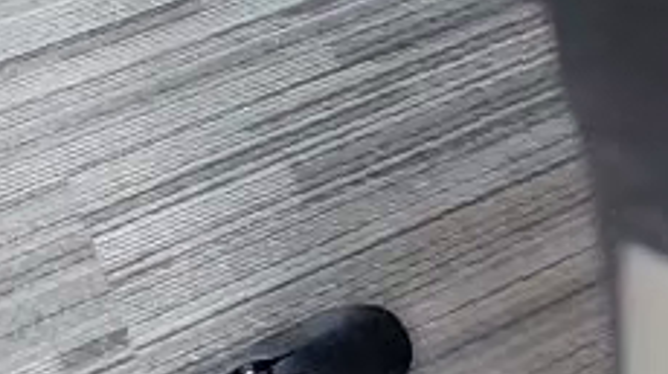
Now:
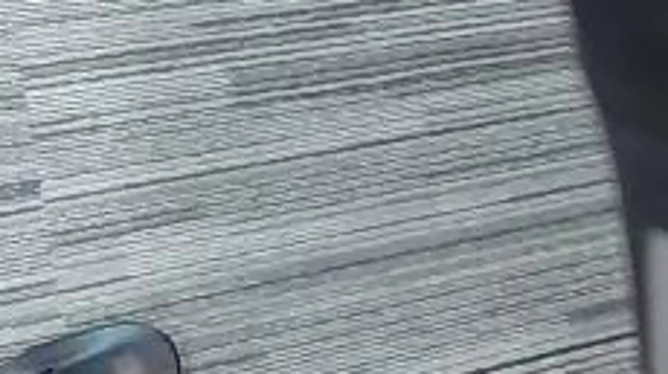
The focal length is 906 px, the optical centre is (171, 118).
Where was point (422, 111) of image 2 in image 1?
[494, 164]
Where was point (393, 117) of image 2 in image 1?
[466, 177]
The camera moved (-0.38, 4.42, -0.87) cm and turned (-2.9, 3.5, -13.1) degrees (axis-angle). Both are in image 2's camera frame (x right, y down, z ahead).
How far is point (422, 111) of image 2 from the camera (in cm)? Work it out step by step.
In image 1: (494, 164)
Lens distortion: small
Without the rotation = (494, 164) rotated by (2.9, -3.5, 13.1) degrees = (419, 182)
Shift in y = 182 - 111 = 71 px
Pixels from centre = 182 - 118 = 64 px
Depth = (focal length · move down - pixels from centre · move ahead) / shift = (906 · 4.42 - 64 · (-0.87)) / 71 = (4004.52 - (-55.68)) / 71 = 4060.2 / 71 = 57.2 cm
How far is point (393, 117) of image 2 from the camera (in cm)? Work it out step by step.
In image 1: (466, 177)
Lens distortion: small
Without the rotation = (466, 177) rotated by (2.9, -3.5, 13.1) degrees = (390, 189)
Shift in y = 189 - 117 = 72 px
Pixels from centre = 189 - 118 = 71 px
Depth = (focal length · move down - pixels from centre · move ahead) / shift = (906 · 4.42 - 71 · (-0.87)) / 72 = (4004.52 - (-61.77)) / 72 = 4066.29 / 72 = 56.5 cm
